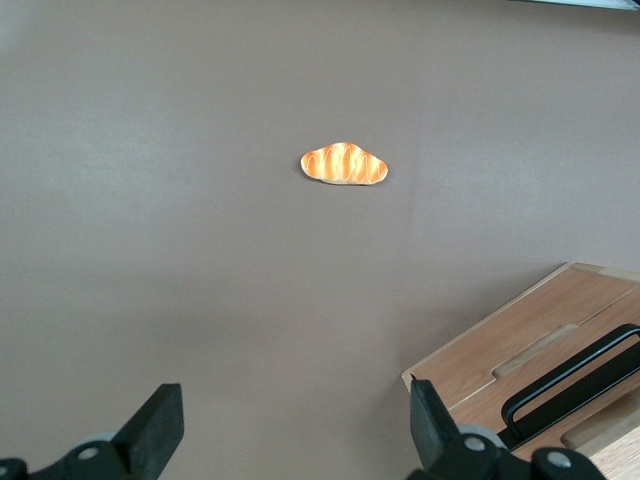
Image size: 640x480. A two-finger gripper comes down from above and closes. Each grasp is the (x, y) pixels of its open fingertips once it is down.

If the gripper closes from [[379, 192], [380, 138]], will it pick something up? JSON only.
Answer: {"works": false, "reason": "slips"}

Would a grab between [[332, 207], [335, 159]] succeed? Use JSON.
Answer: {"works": false, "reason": "finger_hits_object"}

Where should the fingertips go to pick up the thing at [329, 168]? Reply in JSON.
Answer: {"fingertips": [[343, 188], [344, 136]]}

